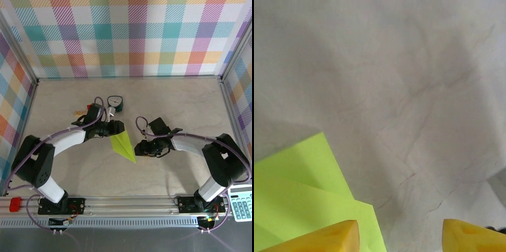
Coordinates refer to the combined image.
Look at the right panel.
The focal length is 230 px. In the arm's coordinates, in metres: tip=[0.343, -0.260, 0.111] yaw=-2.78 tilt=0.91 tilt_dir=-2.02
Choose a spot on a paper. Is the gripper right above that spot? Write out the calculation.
Paper: at (282, 190)
Going straight down, the gripper lands at: (306, 207)
Gap right in the image ≈ -0.016 m
Gap up in the image ≈ 0.011 m
Image right, in the arm's axes = (cos(yaw), sin(yaw)) = (cos(-2.78), sin(-2.78)) = (-0.935, -0.354)
Image up, in the arm's axes = (-sin(yaw), cos(yaw)) = (0.354, -0.935)
Move = gap right × image right + gap up × image up = -0.016 × (-0.935, -0.354) + 0.011 × (0.354, -0.935) = (0.019, -0.005) m
New position = tip + move = (0.343, -0.260) + (0.019, -0.005) = (0.362, -0.265) m
Length of the move = √(0.019² + (-0.005)²) = 0.01965 m
Lined up (within 0.02 m)? 0.01965 < 0.02, so yes
